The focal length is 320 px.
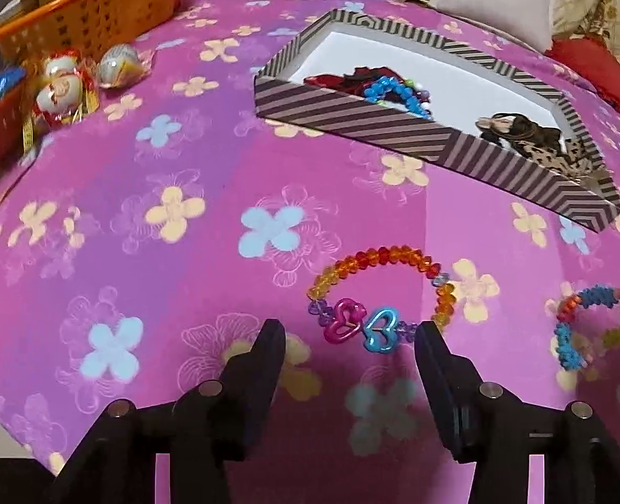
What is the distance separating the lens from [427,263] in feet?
0.58

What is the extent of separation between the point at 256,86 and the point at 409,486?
10.33 inches

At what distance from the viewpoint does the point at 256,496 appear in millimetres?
109

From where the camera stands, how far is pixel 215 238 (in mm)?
177

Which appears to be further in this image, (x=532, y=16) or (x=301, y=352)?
(x=532, y=16)

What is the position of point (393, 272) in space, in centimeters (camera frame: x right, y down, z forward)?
(4.6, 1.1, 17.3)

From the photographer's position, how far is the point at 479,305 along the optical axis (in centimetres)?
16.5

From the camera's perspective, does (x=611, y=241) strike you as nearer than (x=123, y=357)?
No

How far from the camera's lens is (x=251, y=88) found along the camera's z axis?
0.864 ft

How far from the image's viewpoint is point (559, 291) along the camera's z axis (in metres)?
0.17

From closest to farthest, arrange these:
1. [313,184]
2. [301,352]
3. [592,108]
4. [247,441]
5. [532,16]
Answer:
[247,441] < [301,352] < [313,184] < [592,108] < [532,16]

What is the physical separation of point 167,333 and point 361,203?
0.447ft

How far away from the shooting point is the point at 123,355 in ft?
0.45

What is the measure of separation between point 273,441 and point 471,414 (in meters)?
0.09

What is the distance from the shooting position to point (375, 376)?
0.466 ft

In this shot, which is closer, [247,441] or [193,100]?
[247,441]

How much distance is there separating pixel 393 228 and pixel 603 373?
186mm

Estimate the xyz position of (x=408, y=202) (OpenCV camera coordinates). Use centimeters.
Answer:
(6.4, -3.3, 20.2)

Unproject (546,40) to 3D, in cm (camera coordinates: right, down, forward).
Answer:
(68.5, -64.7, 61.0)

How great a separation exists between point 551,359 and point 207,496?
0.20 meters

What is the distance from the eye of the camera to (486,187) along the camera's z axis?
0.721ft

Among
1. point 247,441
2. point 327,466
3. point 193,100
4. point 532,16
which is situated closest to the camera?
point 247,441

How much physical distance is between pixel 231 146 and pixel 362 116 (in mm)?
95
